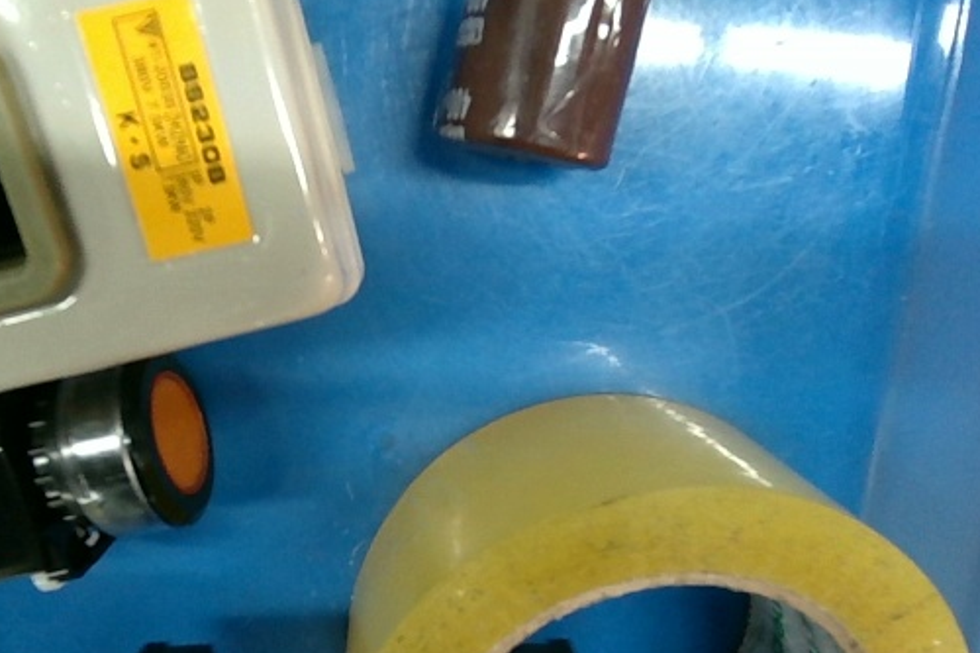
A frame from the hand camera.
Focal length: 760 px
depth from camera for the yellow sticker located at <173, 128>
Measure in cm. 9.5 centimetres.
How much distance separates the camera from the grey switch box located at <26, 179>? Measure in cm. 9.4 centimetres.
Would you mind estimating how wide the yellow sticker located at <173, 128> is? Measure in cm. 1.4 centimetres.
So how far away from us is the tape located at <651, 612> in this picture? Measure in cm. 17.7 centimetres.
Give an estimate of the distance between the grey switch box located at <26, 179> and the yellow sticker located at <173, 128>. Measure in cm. 1.9 centimetres.
